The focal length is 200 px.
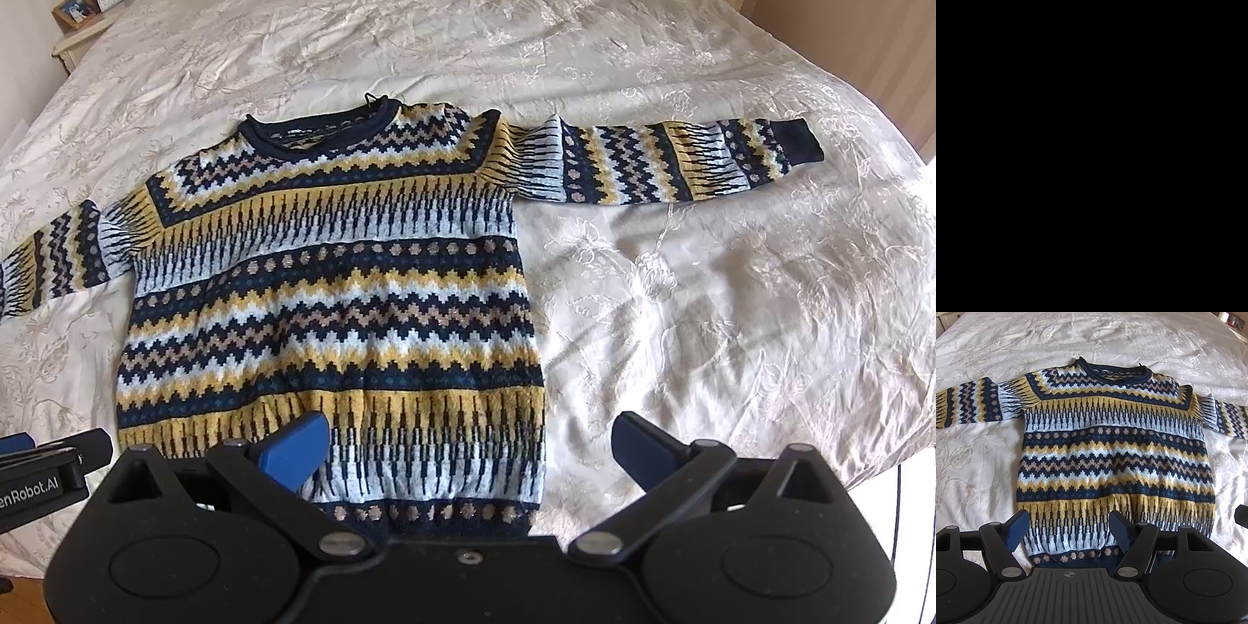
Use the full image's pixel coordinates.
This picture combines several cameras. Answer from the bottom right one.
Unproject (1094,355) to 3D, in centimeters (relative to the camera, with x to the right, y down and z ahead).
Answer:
(1.8, -35.4, 55.2)

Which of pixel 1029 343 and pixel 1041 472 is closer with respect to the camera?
pixel 1041 472

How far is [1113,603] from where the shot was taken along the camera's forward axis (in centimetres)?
4.8

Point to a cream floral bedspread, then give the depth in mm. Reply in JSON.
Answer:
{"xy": [965, 464], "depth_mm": 340}

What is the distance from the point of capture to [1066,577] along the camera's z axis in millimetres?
59

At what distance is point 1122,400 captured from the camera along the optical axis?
17.25 inches

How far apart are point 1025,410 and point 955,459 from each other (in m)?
0.184

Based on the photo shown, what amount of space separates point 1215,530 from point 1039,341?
75.7 centimetres

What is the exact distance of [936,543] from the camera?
6.6 centimetres

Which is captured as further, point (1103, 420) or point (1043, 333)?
point (1043, 333)

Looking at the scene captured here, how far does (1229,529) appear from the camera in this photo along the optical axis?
0.359 metres

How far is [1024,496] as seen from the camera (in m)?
0.322

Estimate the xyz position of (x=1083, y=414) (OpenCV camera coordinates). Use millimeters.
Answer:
(-17, -115, 412)

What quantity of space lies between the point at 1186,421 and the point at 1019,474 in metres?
0.388

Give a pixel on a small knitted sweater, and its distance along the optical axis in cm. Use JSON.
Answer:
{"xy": [1113, 456], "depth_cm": 38.1}

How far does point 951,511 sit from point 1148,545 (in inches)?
14.03

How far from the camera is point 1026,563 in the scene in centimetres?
29.0

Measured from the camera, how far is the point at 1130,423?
16.13 inches

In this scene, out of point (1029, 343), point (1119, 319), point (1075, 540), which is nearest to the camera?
point (1075, 540)
